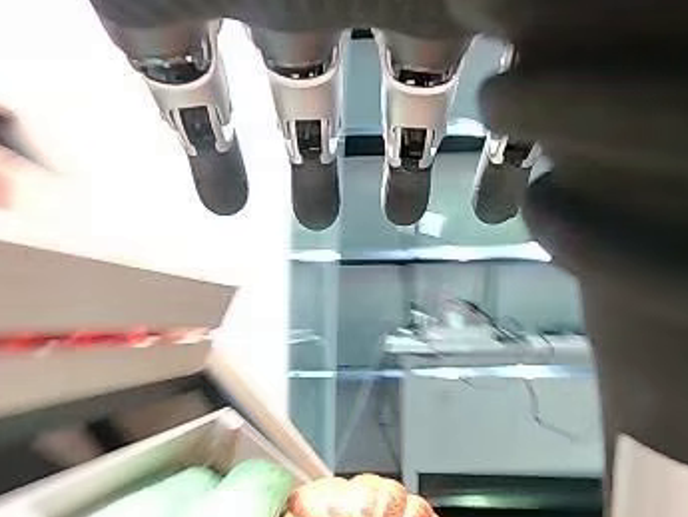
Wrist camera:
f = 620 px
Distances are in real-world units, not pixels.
Input: Distance from the spot at [282, 84] to the spot at [663, 72]? A rough figure will do.
Output: ~93 mm
Input: Of the spot at [278, 418] and the spot at [286, 94], which sits deeper in the scene?
Output: I'd go with the spot at [278, 418].
Input: Can you estimate how far the spot at [286, 94] is from the spot at [204, 382]? A rough figure will do.
Output: Around 588 mm, point to point.
Input: distance from camera to the spot at [639, 422]? A rough figure will do.
Output: Approximately 58 mm.
Input: Compute the depth of the spot at [110, 26] in camera coordinates. A rough figure will do.
Output: 83 mm.
Input: Tell me how far into the scene the spot at [204, 382] sits, measured from the camera. A rough figure will do.
Output: Around 678 mm.
